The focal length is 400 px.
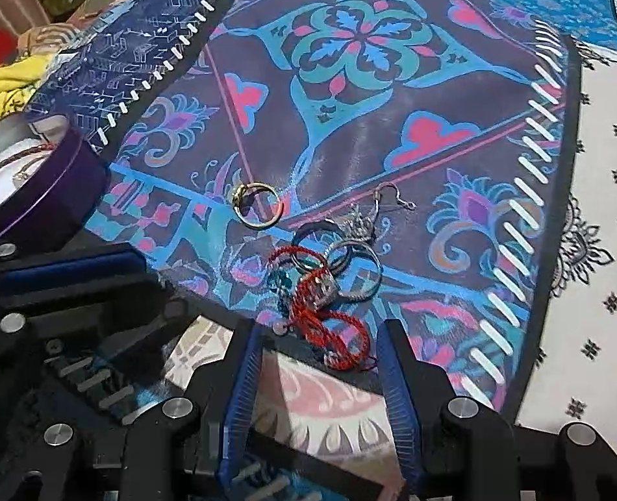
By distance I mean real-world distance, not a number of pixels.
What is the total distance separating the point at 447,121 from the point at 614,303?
9.7 centimetres

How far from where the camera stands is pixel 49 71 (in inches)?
12.98

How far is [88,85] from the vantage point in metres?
0.218

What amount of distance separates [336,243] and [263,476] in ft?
0.271

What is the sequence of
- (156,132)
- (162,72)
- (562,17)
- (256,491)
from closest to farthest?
1. (256,491)
2. (156,132)
3. (162,72)
4. (562,17)

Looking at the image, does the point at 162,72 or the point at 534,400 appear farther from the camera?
the point at 162,72

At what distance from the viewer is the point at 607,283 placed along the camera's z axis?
117 mm

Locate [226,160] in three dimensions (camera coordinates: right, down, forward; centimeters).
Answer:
(-3.5, -3.8, 16.6)

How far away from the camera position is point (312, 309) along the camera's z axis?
5.12 inches

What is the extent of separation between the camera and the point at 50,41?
2.298ft

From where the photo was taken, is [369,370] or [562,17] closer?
[369,370]

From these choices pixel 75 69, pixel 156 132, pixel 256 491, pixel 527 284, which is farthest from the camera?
pixel 75 69

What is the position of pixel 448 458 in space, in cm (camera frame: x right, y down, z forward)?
(2.7, 4.1, 6.7)

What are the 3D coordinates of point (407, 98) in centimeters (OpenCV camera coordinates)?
(4.1, -6.3, 15.5)

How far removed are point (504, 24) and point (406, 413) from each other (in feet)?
0.636

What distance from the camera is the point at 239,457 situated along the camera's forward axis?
0.077m

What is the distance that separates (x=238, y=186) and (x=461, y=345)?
104mm

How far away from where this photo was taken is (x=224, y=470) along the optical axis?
6.9 cm

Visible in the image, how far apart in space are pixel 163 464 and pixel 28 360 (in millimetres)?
49

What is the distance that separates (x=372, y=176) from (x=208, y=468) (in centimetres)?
11.7

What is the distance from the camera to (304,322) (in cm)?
12.7

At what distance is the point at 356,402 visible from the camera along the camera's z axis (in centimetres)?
11.2
